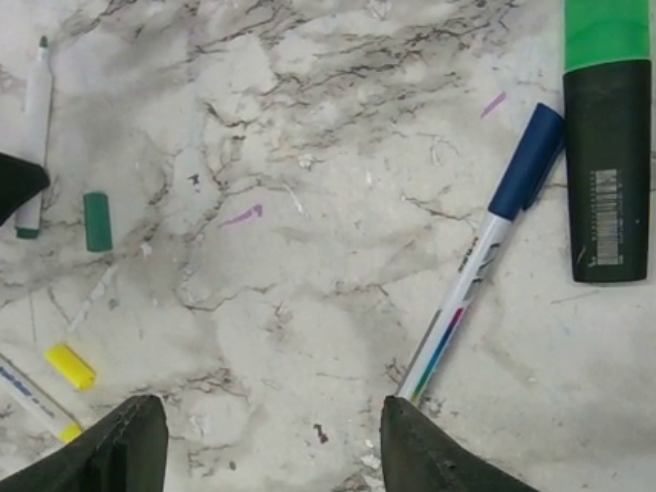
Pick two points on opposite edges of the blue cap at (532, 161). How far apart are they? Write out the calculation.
Actual span: about 4.1 cm
Edge pixels: (505, 219), (556, 113)
Span in pixels = sqrt((556 - 505)^2 + (219 - 113)^2) = 118 px
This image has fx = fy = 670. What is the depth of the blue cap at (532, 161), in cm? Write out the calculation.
Distance from the camera = focal length * actual span / span in pixels = 670 * 4.1 / 118 = 23.3 cm
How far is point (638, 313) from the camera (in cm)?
23.4
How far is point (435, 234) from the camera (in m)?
0.269
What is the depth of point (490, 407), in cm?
26.3
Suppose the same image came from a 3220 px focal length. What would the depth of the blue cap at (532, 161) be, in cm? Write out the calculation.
Distance from the camera = focal length * actual span / span in pixels = 3220 * 4.1 / 118 = 111.9 cm
